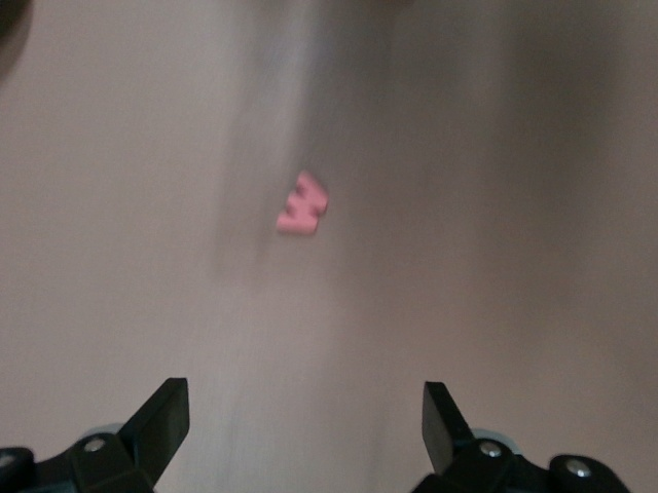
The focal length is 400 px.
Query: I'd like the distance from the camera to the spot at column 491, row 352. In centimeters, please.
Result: 27.5
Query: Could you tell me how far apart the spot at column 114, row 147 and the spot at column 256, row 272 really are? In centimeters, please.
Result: 11.8
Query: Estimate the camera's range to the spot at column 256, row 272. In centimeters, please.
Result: 25.8
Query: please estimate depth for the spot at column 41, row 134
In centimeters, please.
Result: 24.3
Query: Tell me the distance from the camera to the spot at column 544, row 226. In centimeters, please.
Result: 27.5
